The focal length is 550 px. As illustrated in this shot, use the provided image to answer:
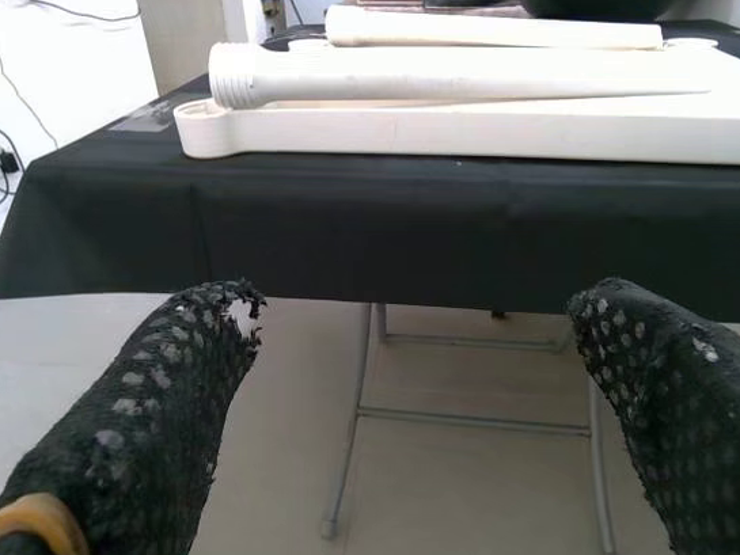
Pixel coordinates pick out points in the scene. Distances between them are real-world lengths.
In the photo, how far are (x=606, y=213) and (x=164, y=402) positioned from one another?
33.7cm

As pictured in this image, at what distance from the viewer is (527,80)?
392mm

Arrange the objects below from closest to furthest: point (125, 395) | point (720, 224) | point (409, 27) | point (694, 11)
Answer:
point (125, 395) < point (720, 224) < point (409, 27) < point (694, 11)

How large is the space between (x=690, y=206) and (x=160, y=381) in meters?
0.365

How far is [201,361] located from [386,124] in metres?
0.345

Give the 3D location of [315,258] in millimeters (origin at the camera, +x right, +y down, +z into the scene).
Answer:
(-38, -13, 377)

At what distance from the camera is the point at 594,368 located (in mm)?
97

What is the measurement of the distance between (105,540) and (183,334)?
0.028 metres

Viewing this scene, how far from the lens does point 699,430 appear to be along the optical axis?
7.0cm

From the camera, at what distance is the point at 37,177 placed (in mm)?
424

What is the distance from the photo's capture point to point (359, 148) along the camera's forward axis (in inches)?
15.98

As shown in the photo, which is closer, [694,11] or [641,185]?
[641,185]

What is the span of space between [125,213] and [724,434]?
0.407 m

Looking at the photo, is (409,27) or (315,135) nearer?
(315,135)

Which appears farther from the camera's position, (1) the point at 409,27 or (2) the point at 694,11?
(2) the point at 694,11

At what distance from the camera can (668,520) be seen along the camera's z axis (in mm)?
78

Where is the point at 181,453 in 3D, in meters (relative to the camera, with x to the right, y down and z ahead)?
(-0.024, 0.022, 0.069)

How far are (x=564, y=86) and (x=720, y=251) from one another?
0.156 metres

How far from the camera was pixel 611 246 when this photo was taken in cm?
34.2

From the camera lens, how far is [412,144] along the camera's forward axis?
402mm

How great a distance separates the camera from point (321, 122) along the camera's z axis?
40.0 cm

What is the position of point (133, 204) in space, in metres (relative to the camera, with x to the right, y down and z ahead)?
(-0.174, -0.054, 0.399)

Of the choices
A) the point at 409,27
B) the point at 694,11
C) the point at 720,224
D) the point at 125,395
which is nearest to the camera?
the point at 125,395
